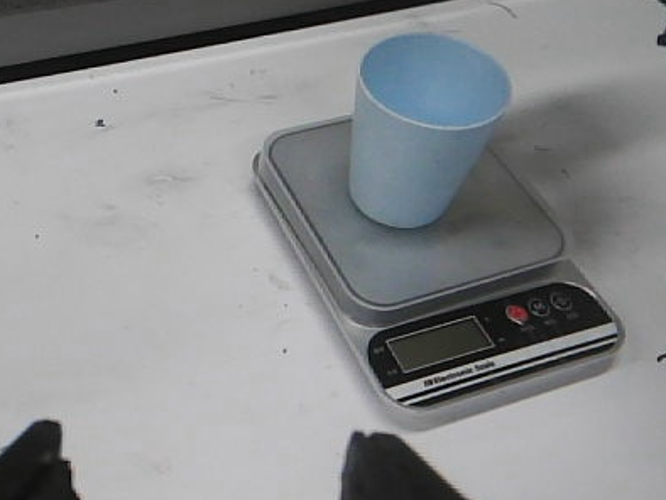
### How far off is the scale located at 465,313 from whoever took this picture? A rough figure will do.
45 cm

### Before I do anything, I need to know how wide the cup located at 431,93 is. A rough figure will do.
7 cm

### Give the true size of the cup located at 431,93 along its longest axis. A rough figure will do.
10 cm

